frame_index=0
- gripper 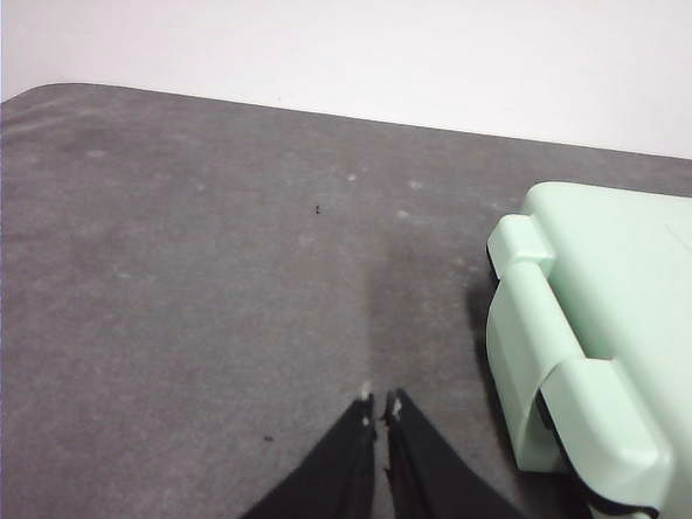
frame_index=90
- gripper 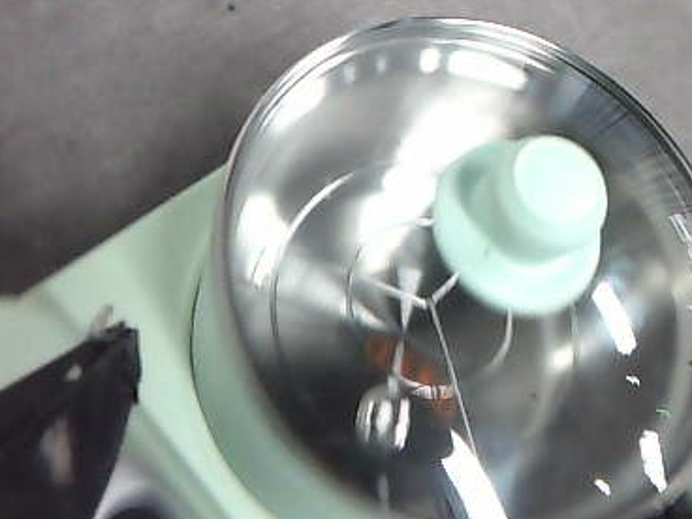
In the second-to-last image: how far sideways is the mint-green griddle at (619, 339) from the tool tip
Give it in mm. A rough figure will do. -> 94 millimeters to the right
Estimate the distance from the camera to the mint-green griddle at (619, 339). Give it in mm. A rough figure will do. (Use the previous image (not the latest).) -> 214 millimeters
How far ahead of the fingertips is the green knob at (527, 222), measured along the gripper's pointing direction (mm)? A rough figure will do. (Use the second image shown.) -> 86 millimeters
